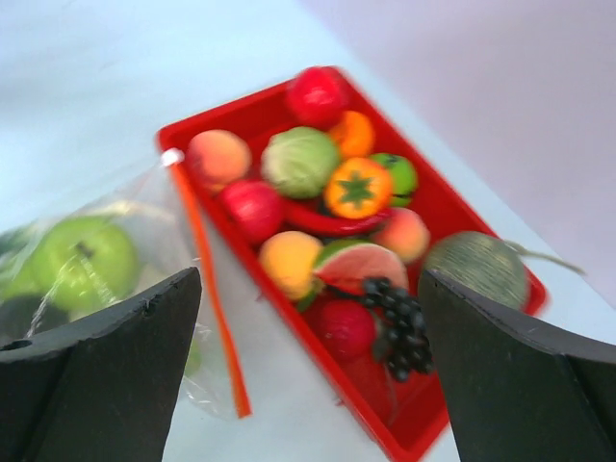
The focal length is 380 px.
gap between jaw tips and the red tray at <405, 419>? Use centimeters.
32.1 cm
Is the green apple at <402, 172> right of the gripper or left of it?
right
What lateral offset do the fingertips have to make up to be aligned with the peach-coloured fruit at <405, 235>? Use centimeters.
11.2 cm to the right
whats the distance gripper tips -> the red fruit at <253, 204>
Use centimeters.
27.9 cm
